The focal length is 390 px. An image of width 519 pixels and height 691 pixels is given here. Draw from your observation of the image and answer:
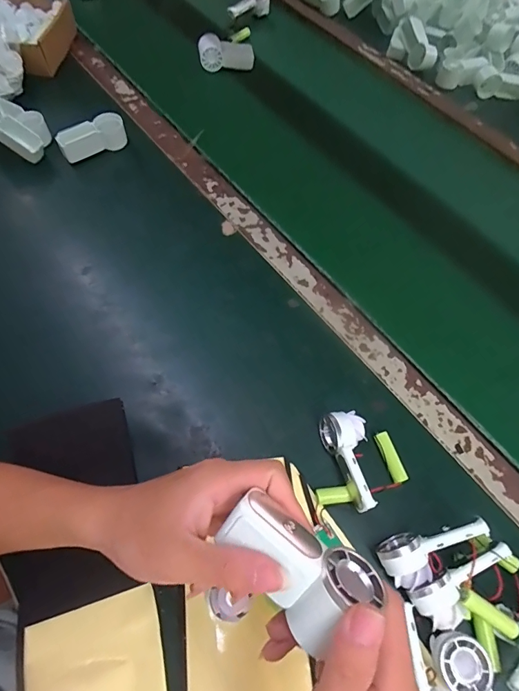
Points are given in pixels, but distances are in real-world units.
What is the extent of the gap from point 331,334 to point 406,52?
24.25 inches

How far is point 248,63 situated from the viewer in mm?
701

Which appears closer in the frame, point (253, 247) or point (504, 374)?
point (253, 247)

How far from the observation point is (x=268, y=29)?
0.778m

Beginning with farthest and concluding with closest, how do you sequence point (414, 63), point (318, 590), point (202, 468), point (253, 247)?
point (414, 63) > point (253, 247) > point (202, 468) > point (318, 590)

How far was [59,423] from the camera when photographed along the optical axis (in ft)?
1.310

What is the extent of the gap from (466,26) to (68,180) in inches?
29.62

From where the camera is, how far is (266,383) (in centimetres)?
43.0

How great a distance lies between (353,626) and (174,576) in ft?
0.333

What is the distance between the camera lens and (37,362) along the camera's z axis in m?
0.440

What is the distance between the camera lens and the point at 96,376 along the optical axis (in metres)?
0.426

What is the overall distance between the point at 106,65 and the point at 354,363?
639mm

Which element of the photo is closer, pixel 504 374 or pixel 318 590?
pixel 318 590

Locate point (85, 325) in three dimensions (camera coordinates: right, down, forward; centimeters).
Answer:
(-20.3, -2.3, 45.6)

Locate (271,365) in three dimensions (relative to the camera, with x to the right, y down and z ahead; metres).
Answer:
(0.014, 0.023, 0.439)

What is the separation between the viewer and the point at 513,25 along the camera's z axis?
0.700 m

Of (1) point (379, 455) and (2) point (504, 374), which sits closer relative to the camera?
(1) point (379, 455)

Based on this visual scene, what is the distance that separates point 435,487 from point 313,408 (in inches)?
5.62

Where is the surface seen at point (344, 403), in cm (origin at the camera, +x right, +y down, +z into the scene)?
(9.4, 6.4, 42.9)

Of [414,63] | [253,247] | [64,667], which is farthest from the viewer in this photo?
[414,63]

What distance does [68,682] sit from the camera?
30.5 cm

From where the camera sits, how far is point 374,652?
187 mm

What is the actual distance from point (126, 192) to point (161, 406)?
348mm
